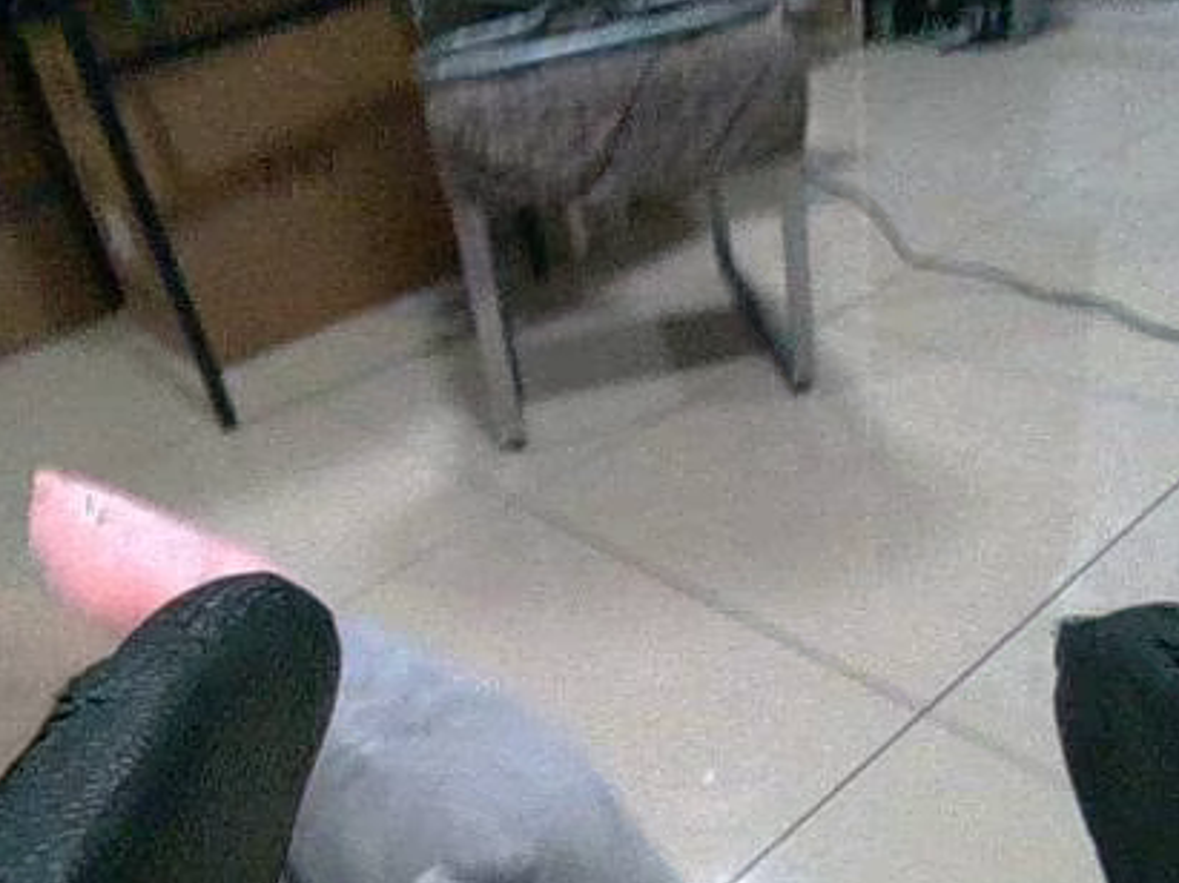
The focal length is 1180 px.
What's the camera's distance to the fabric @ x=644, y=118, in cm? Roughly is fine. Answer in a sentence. The range from the camera to the fabric @ x=644, y=118 is 121 cm.
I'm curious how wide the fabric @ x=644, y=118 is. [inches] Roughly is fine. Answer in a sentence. The span of the fabric @ x=644, y=118 from edge to edge is 6 in.
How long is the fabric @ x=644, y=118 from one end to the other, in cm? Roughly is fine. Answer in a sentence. The longest side of the fabric @ x=644, y=118 is approximately 38 cm.
